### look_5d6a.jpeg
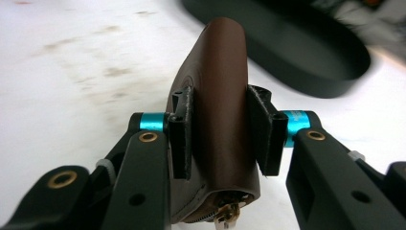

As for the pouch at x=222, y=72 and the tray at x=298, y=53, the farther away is the tray.
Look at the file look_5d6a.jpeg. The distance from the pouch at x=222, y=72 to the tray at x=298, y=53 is 22.4 cm.
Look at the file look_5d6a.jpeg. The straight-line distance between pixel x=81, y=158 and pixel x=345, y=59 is 33.5 cm.
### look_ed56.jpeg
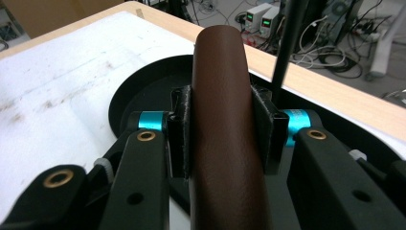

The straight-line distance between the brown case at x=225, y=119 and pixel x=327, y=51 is 153.9 cm.
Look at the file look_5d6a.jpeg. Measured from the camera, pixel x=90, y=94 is 18.6 cm away.
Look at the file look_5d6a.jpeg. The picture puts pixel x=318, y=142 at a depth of 7.1 cm.
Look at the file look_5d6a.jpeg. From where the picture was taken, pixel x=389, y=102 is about 25.1 cm away.
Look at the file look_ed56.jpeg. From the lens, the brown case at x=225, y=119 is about 9.0 cm away.
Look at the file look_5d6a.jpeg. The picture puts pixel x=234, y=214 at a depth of 8.6 cm.
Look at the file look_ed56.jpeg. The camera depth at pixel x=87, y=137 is 23.4 cm.
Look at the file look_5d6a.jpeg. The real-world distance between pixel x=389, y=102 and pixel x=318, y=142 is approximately 26.0 cm.
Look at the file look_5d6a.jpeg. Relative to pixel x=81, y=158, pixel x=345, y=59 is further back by 13.6 cm.
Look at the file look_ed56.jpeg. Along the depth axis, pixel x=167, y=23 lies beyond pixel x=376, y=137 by 25.8 cm.
